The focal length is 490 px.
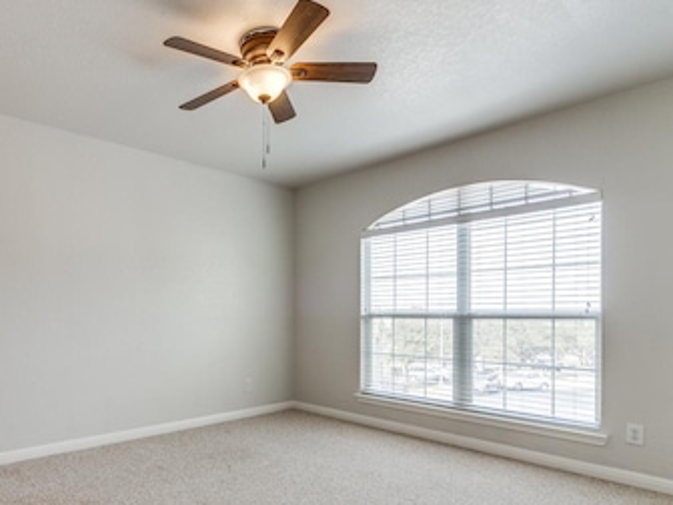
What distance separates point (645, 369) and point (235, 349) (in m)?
3.17

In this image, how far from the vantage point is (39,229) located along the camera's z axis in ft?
10.9

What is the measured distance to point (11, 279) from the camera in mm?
3103

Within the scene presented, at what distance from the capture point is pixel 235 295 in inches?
192

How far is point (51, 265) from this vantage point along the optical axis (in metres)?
3.36

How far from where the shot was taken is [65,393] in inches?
131

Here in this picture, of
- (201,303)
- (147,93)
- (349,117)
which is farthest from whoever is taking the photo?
(201,303)

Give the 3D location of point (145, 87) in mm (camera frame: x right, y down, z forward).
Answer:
(-1201, -1010, 2996)

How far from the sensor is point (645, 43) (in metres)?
3.11

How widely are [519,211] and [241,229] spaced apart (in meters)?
2.45

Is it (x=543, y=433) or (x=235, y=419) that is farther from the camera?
(x=235, y=419)

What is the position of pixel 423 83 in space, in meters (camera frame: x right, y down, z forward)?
(0.46, -0.99, 3.33)

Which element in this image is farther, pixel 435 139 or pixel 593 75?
pixel 435 139

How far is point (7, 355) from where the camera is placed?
3.02 metres

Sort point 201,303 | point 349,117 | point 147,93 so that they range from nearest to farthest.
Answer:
point 147,93 < point 349,117 < point 201,303

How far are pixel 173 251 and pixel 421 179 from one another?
2254mm

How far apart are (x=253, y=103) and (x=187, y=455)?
2560 mm

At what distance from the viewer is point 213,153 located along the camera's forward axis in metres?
4.33

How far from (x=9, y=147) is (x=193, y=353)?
2296mm

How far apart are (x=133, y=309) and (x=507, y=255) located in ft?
9.85

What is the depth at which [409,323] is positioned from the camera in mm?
4693

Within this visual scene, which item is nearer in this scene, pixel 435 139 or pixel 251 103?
pixel 251 103

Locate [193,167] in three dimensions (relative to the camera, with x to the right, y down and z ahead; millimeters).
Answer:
(-1383, -788, 4582)
